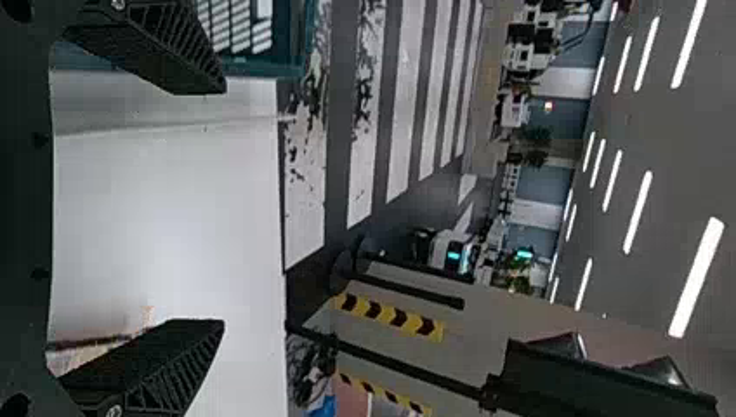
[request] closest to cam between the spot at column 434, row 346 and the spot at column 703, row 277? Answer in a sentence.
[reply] I'd say the spot at column 434, row 346.
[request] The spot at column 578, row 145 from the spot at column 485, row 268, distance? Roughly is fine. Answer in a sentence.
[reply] The distance is about 7.1 m.
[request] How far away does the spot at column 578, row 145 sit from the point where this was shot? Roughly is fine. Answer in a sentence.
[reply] The spot at column 578, row 145 sits about 13.3 m away.
